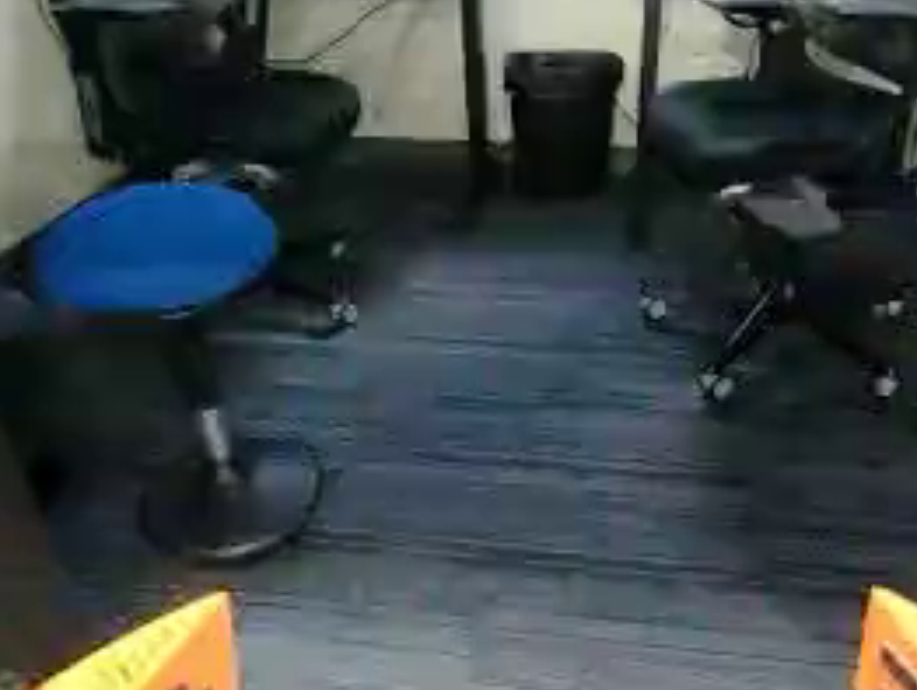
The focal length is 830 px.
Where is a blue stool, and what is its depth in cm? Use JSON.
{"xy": [141, 250], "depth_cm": 114.5}
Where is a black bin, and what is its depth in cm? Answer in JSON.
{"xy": [561, 89], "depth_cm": 250.8}
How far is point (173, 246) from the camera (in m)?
1.153
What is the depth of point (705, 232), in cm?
246.3
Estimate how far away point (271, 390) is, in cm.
182.1
